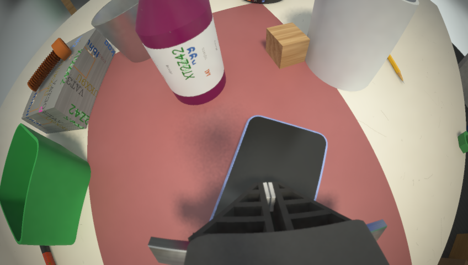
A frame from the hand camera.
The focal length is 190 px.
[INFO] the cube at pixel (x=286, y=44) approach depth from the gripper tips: 7.8 centimetres
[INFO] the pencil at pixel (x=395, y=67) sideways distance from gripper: Right: 18.4 centimetres
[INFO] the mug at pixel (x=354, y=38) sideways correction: Right: 7.0 centimetres
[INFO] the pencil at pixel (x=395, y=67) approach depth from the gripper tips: 9.2 centimetres
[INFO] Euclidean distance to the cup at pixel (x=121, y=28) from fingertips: 20.1 centimetres
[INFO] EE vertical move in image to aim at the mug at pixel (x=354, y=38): Up
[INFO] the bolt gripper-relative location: Left: 25.2 centimetres, up: 10.3 centimetres, forward: 6.9 centimetres
